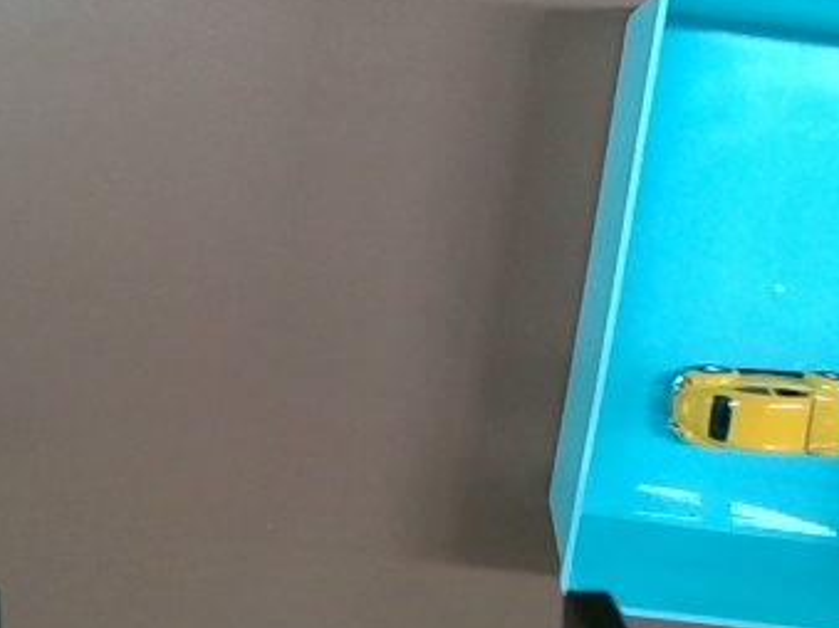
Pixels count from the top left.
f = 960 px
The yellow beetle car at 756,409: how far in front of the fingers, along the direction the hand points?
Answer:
About 35.6 cm along the axis.
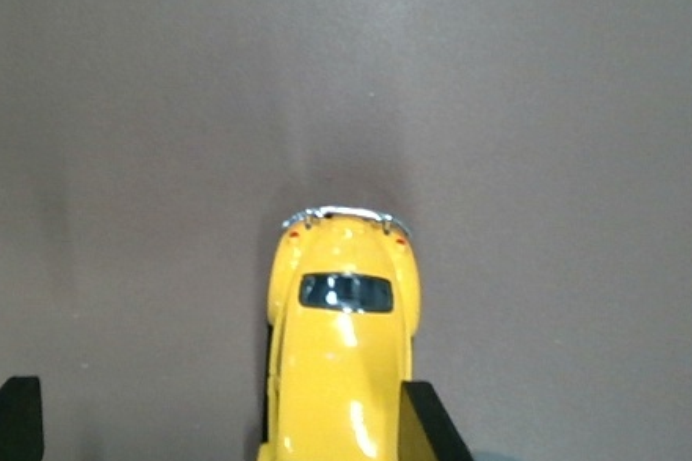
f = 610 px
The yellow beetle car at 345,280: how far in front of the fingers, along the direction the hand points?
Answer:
About 1.6 cm along the axis.
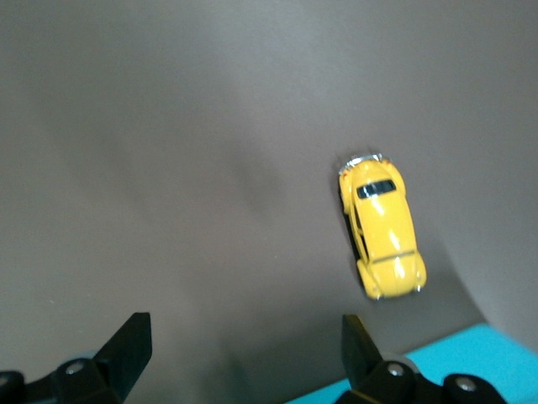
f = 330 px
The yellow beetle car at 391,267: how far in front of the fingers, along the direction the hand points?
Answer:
About 7.3 cm along the axis.
